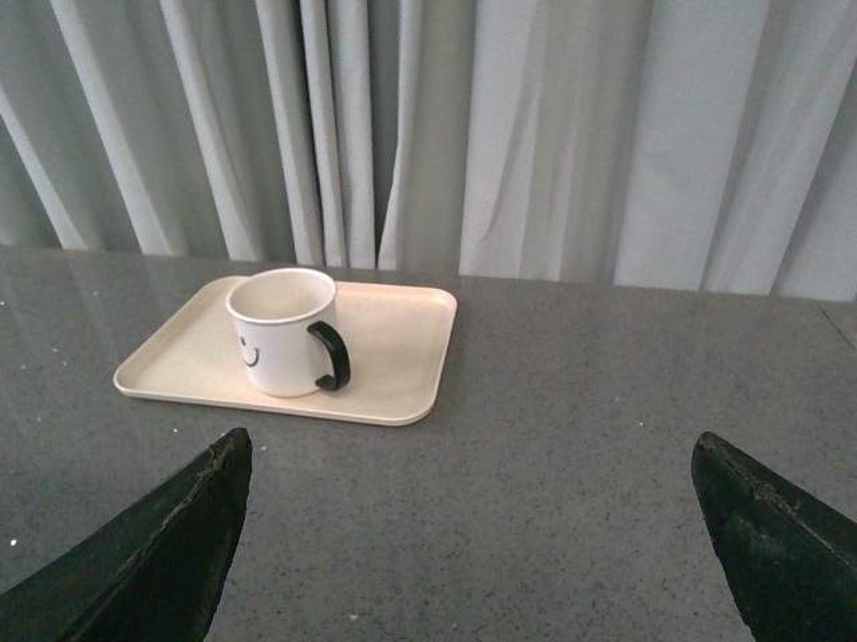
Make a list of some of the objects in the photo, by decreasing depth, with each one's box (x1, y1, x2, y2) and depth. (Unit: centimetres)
- beige tray: [114, 277, 457, 425], 56.1 cm
- white curtain: [0, 0, 857, 301], 52.9 cm
- white mug: [226, 268, 351, 397], 43.0 cm

